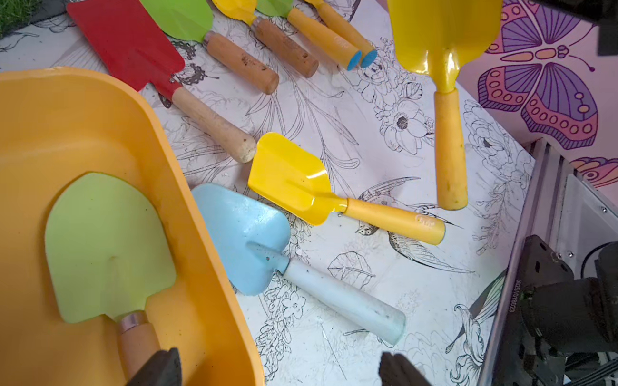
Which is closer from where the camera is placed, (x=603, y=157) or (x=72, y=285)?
(x=72, y=285)

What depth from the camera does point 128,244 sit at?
21.3 centimetres

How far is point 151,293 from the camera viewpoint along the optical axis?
0.687ft

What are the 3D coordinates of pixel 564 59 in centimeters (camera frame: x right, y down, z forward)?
(35.0, -17.4, 47.3)

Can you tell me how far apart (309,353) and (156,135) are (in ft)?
0.62

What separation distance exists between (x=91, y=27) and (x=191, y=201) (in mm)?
190

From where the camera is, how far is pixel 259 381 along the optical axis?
168 mm

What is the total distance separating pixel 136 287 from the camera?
0.20 meters

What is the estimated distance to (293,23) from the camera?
0.38 m

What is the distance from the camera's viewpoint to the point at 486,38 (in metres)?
0.23

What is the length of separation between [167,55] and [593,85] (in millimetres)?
554

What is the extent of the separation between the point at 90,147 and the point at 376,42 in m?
0.39

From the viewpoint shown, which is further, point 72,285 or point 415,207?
point 415,207

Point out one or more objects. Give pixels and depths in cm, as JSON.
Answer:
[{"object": "yellow shovel", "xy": [441, 8], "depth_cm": 21.5}, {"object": "worktop", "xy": [321, 339], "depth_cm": 26.1}, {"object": "red spade", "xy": [124, 36], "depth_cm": 26.9}, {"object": "yellow scoop", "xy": [293, 178], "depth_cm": 29.0}, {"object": "blue trowel", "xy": [240, 240], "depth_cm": 25.7}]

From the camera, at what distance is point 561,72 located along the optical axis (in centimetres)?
48.3

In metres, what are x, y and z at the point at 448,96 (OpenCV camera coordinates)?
(0.107, -0.070, 0.258)

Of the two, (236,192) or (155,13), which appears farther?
(155,13)

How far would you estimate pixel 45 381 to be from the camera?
0.563 feet
